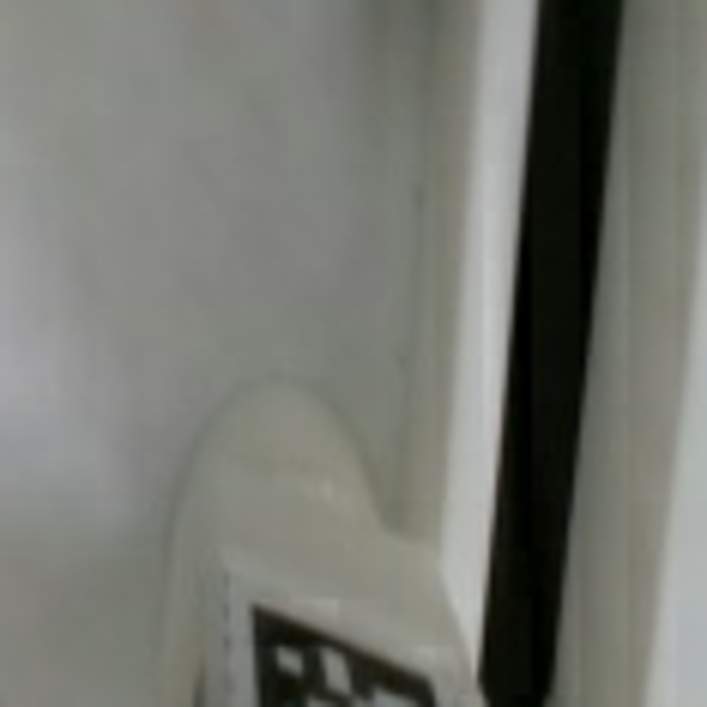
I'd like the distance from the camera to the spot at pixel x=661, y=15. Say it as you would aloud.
One hundred thirty-eight millimetres.
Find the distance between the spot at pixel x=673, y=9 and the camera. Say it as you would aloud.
One hundred thirty-five millimetres.
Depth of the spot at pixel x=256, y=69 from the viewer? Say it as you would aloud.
One hundred forty-three millimetres.
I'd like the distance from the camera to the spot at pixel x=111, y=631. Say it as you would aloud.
One hundred fifty-one millimetres.
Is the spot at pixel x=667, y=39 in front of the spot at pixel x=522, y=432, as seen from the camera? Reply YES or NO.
YES.
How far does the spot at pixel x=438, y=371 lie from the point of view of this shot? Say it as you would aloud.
One hundred thirty-nine millimetres.
